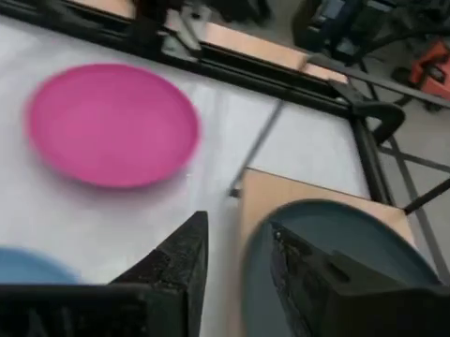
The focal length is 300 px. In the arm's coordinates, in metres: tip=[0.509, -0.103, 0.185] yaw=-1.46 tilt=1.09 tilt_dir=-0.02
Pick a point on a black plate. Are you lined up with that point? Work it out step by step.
Black plate: at (344, 230)
Spot straight below the gripper: (160, 334)
Error right in the picture ≈ 0.154 m
Error up in the picture ≈ 0.084 m
Picture right, in the arm's axes = (cos(yaw), sin(yaw)) = (cos(-1.46), sin(-1.46)) = (0.111, -0.994)
Picture up, in the arm's axes = (-sin(yaw), cos(yaw)) = (0.994, 0.111)
Move = error right * picture right + error up * picture up = 0.154 * (0.111, -0.994) + 0.084 * (0.994, 0.111) = (0.101, -0.144) m
New position = tip + move = (0.509, -0.103) + (0.101, -0.144) = (0.610, -0.247) m
Length of the move = sqrt(0.101^2 + (-0.144)^2) = 0.176 m
Lined up (within 0.02 m)? 0.176 >= 0.02, so no
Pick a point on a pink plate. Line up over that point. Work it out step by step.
Pink plate: at (112, 123)
Spot straight below the gripper: (160, 334)
Error right in the picture ≈ -0.079 m
Error up in the picture ≈ 0.215 m
Picture right, in the arm's axes = (cos(yaw), sin(yaw)) = (cos(-1.46), sin(-1.46)) = (0.111, -0.994)
Picture up, in the arm's axes = (-sin(yaw), cos(yaw)) = (0.994, 0.111)
Move = error right * picture right + error up * picture up = -0.079 * (0.111, -0.994) + 0.215 * (0.994, 0.111) = (0.205, 0.102) m
New position = tip + move = (0.509, -0.103) + (0.205, 0.102) = (0.714, -0.001) m
Length of the move = sqrt(0.205^2 + 0.102^2) = 0.229 m
Lined up already (within 0.02 m)? 0.229 >= 0.02, so no
